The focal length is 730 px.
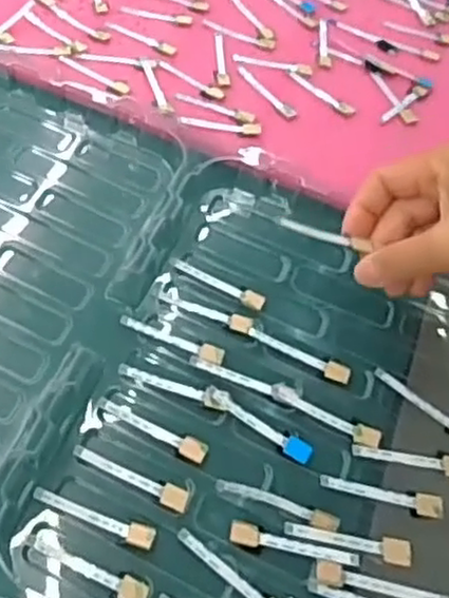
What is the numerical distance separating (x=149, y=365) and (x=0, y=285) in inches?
3.86

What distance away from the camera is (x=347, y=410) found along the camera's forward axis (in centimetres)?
41.3

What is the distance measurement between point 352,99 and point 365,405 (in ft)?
0.766

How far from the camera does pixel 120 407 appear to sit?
0.383 metres

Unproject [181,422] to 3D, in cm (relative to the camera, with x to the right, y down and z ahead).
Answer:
(-2.4, 6.3, 38.8)

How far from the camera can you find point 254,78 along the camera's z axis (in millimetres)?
526

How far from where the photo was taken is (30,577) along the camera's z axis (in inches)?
12.83

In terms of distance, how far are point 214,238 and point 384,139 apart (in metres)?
0.154

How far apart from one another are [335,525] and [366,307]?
5.24 inches

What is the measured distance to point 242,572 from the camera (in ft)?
1.175

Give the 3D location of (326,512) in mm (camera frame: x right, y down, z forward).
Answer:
(47, 101, 377)

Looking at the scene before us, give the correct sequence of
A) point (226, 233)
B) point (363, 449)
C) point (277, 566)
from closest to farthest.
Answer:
point (277, 566)
point (363, 449)
point (226, 233)

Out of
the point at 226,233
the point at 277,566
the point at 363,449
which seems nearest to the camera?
the point at 277,566

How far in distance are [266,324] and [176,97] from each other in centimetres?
17.9

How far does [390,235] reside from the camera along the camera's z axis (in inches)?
16.85

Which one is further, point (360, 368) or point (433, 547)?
point (360, 368)

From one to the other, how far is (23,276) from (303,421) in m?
0.174

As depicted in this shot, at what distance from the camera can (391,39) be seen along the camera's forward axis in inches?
22.95

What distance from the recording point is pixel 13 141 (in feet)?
1.515

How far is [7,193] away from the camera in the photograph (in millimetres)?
443

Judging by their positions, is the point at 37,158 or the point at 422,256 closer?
the point at 422,256

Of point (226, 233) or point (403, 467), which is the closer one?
point (403, 467)

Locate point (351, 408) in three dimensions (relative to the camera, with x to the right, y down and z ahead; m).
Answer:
(0.065, 0.057, 0.414)
